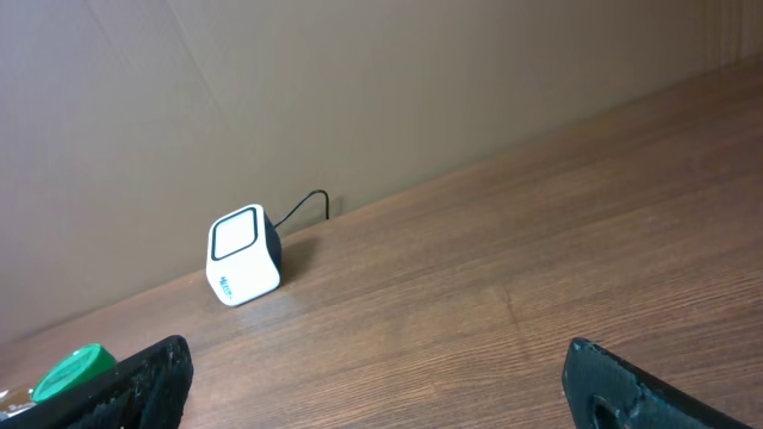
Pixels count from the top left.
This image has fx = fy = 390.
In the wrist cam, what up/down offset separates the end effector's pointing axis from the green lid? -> 215 millimetres down in the tool frame.
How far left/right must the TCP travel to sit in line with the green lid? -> 282 millimetres left, more or less.
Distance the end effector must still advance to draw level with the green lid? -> Around 208 millimetres to go.
